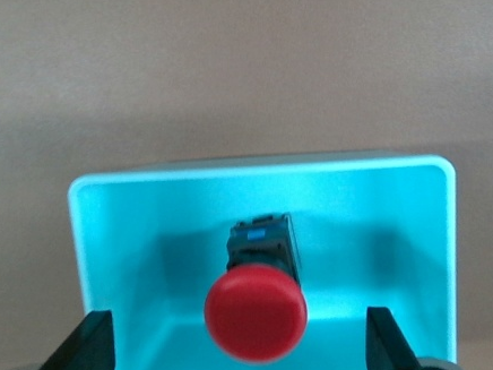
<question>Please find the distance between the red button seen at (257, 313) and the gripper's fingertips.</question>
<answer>0.010 metres</answer>
